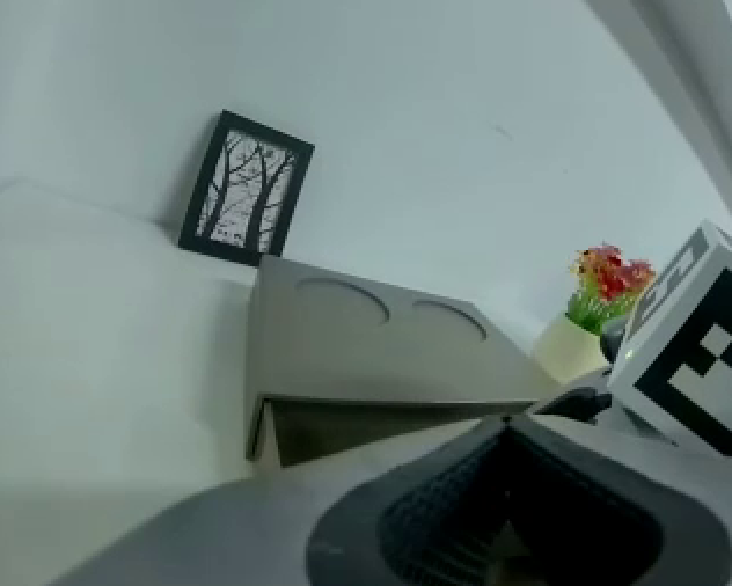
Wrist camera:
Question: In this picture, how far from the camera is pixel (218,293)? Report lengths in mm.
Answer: 355 mm

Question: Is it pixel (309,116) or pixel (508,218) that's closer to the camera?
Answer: pixel (309,116)

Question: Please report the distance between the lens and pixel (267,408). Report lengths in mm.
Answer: 179 mm

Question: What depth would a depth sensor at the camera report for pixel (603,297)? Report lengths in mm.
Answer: 329 mm

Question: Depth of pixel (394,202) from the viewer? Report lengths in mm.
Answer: 488 mm

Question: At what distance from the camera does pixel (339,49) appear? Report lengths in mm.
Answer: 377 mm

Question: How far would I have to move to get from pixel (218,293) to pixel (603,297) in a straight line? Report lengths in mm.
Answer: 403 mm

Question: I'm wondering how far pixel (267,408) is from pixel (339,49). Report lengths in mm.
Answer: 395 mm

